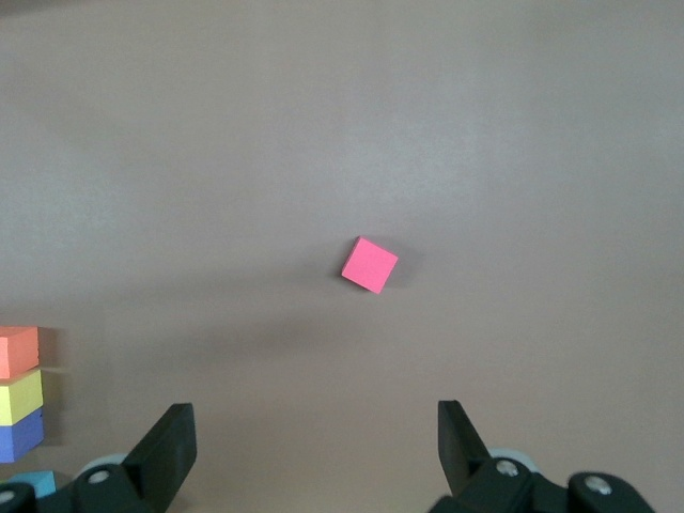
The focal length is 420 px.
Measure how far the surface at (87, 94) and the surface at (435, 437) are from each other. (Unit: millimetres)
758
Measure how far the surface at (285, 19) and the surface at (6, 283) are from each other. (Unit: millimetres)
589
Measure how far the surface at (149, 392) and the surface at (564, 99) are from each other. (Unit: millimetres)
789
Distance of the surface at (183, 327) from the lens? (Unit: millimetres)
649
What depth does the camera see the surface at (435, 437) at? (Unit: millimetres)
672
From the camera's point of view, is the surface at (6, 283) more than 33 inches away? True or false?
false
